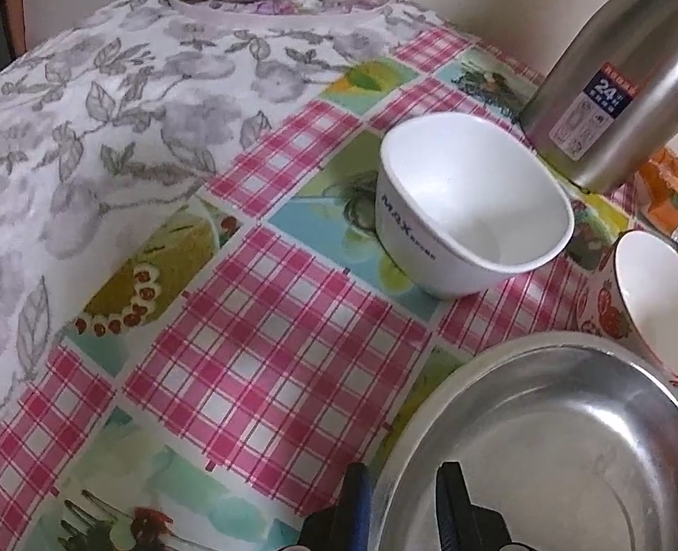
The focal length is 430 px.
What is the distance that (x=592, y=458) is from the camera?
0.179m

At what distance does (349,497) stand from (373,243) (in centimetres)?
18.5

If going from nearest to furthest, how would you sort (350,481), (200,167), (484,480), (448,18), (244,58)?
(350,481) → (484,480) → (200,167) → (244,58) → (448,18)

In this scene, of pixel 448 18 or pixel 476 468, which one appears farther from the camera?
pixel 448 18

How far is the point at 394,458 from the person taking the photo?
0.139 m

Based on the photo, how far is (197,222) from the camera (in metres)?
0.246

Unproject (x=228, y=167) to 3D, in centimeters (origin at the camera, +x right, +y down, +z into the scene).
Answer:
(-7.4, -7.4, 27.2)

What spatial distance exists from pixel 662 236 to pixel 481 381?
0.344 meters

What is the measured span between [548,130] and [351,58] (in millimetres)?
191

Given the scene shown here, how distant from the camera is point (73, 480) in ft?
0.520

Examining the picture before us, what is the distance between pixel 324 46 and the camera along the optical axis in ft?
1.230

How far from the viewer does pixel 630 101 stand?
0.266 metres

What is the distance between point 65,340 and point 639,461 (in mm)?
328

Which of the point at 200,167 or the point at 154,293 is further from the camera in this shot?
the point at 200,167

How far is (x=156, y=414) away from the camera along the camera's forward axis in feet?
0.612

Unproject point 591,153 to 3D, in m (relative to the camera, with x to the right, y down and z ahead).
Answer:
(0.214, -0.120, 0.320)

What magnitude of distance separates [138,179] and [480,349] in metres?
0.242

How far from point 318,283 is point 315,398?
0.213ft

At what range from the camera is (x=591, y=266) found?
29.6 centimetres

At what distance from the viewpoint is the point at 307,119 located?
309 mm

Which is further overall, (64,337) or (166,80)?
(166,80)

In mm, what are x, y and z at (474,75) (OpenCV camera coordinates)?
(132, -220, 405)

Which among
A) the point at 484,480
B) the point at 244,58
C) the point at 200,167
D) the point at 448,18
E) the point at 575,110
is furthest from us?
the point at 448,18
